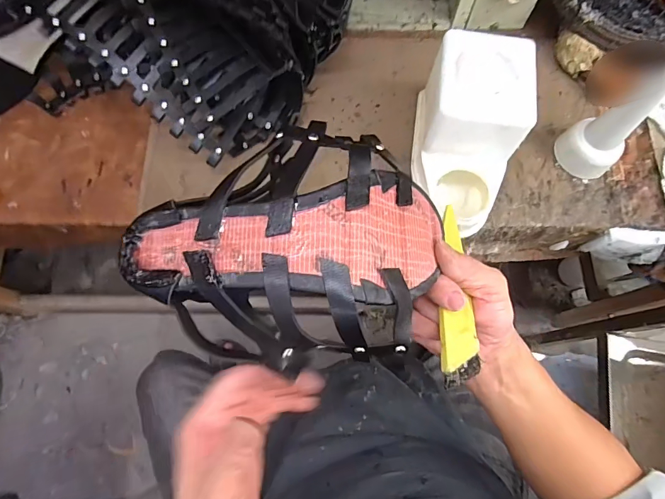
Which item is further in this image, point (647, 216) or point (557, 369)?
point (557, 369)

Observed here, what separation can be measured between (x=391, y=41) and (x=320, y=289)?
0.476 metres

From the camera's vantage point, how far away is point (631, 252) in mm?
518

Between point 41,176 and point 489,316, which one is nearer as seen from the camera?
point 489,316

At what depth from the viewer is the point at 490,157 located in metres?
0.445

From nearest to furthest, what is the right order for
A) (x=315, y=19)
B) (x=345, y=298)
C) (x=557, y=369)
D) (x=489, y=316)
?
1. (x=345, y=298)
2. (x=489, y=316)
3. (x=315, y=19)
4. (x=557, y=369)

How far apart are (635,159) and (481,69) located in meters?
0.265

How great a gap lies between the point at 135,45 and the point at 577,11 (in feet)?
1.783

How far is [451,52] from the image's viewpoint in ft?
1.400

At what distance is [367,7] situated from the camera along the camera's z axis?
0.578 m

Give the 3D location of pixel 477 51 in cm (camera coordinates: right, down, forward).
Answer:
(15.5, -21.1, 42.8)

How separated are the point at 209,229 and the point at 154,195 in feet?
0.920

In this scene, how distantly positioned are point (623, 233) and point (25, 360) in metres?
1.359

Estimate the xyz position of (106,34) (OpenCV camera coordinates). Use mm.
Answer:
(-243, -231, 441)

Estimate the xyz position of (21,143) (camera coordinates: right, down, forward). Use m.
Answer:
(-0.386, -0.131, 0.510)

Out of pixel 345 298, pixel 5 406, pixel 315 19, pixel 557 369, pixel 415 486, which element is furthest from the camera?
pixel 5 406

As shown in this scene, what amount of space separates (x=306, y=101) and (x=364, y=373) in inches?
15.73

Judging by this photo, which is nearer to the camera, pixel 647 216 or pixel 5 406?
pixel 647 216

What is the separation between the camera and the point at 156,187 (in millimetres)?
491

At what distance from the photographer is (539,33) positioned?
571 millimetres

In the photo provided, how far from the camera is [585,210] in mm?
494

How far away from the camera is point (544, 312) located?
43.71 inches

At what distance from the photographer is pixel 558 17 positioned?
1.771 feet
